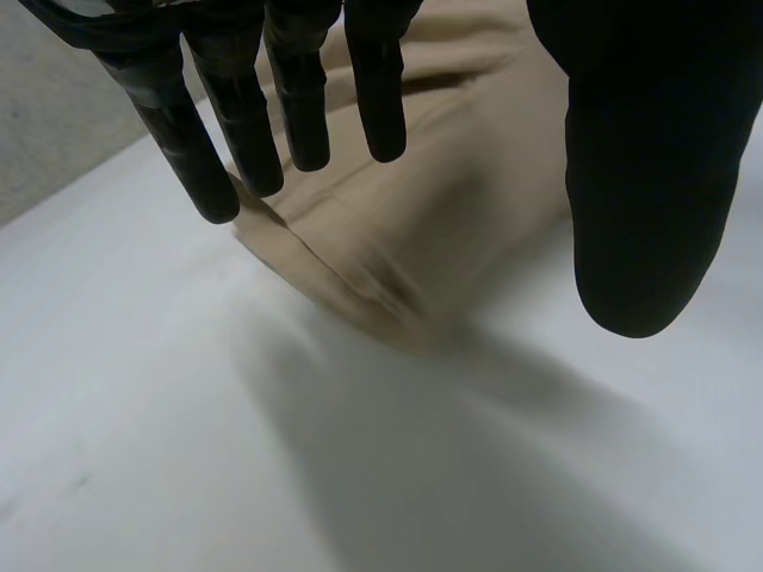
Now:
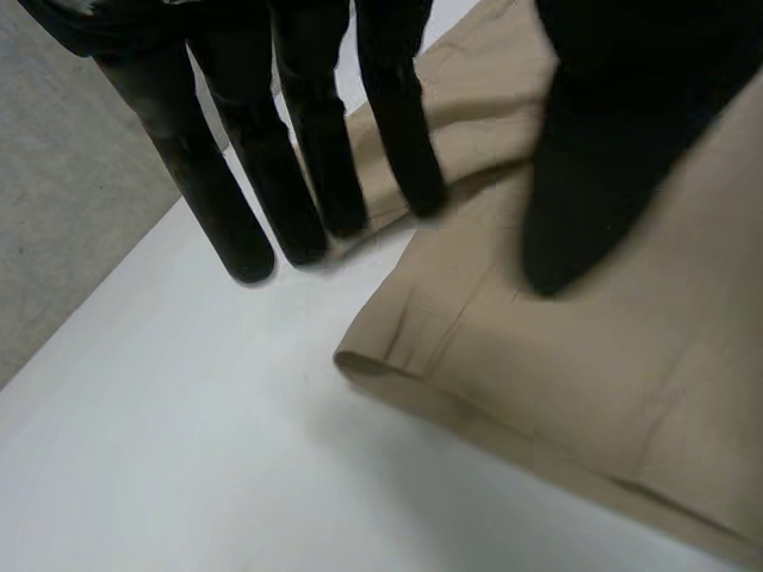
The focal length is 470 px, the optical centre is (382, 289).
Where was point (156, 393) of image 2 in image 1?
[88, 269]
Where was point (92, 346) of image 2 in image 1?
[57, 221]
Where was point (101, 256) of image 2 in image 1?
[98, 144]
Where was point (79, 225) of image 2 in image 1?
[82, 105]
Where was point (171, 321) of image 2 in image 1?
[132, 208]
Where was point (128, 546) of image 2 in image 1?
out of view
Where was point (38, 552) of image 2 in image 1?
out of view
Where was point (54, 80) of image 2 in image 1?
out of view
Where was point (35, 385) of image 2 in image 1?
out of view
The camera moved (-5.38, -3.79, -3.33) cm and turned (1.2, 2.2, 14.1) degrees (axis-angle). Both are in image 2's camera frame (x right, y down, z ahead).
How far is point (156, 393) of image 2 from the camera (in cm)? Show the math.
Match in image 1: (88, 269)
Lens distortion: small
Corrected for the turn = (88, 269) rotated by (-1.2, -2.2, -14.1) degrees = (67, 355)
Shift in x = 67 - 156 = -89 px
Pixels from centre = 67 - 382 = -315 px
Depth = (focal length * move right - pixels from centre * move ahead) / shift = (470 * (-5.38) - (-315) * (-3.33)) / (-89) = (-2528.6 - 1048.95) / (-89) = -3577.55 / (-89) = 40.2 cm
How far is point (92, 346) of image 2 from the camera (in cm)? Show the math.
Match in image 1: (57, 221)
Lens distortion: small
Corrected for the turn = (57, 221) rotated by (-1.2, -2.2, -14.1) degrees = (24, 315)
Shift in x = 24 - 92 = -68 px
Pixels from centre = 24 - 382 = -358 px
Depth = (focal length * move right - pixels from centre * move ahead) / shift = (470 * (-5.38) - (-358) * (-3.33)) / (-68) = (-2528.6 - 1192.14) / (-68) = -3720.74 / (-68) = 54.7 cm
